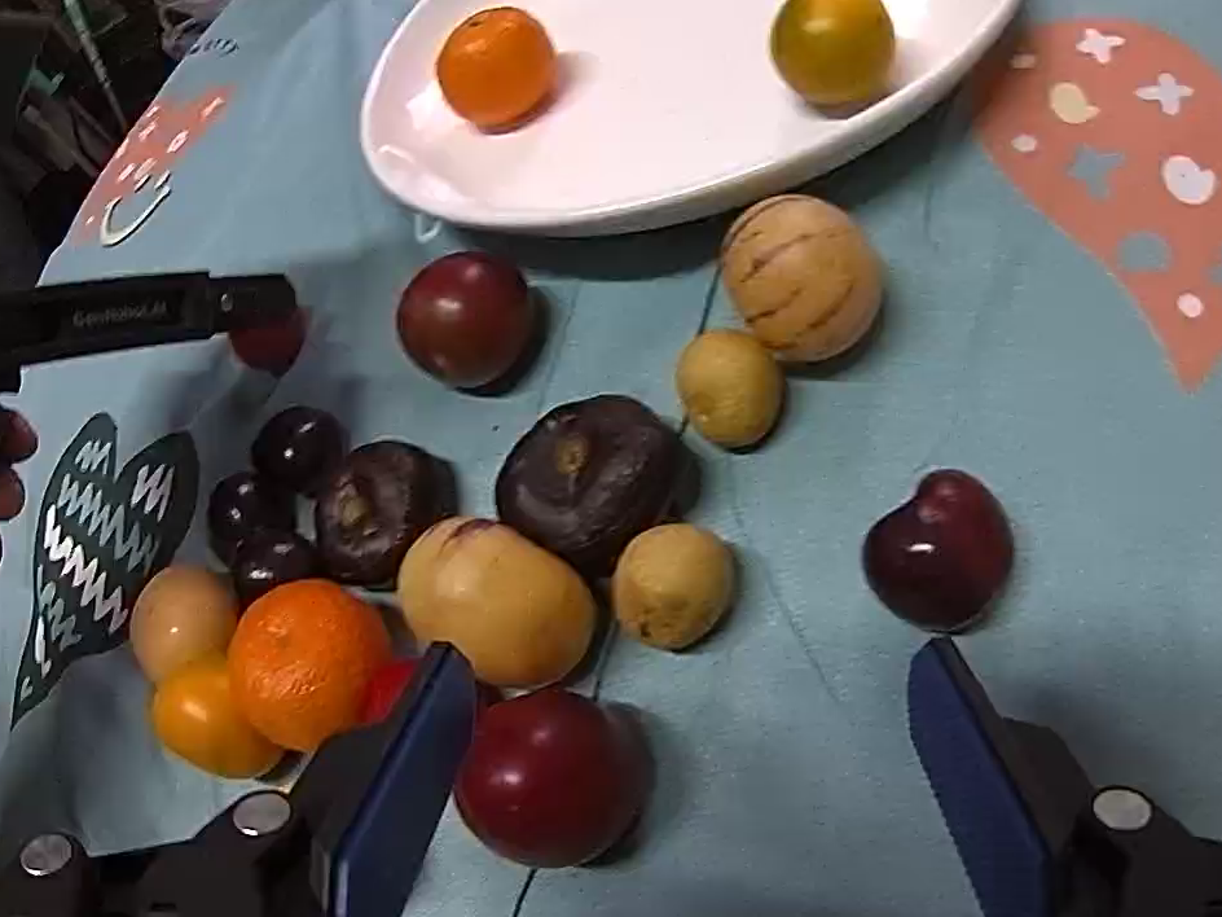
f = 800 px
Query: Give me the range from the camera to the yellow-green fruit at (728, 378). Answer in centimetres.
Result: 18.4 centimeters
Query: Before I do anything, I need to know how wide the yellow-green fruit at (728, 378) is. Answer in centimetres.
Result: 2.5 centimeters
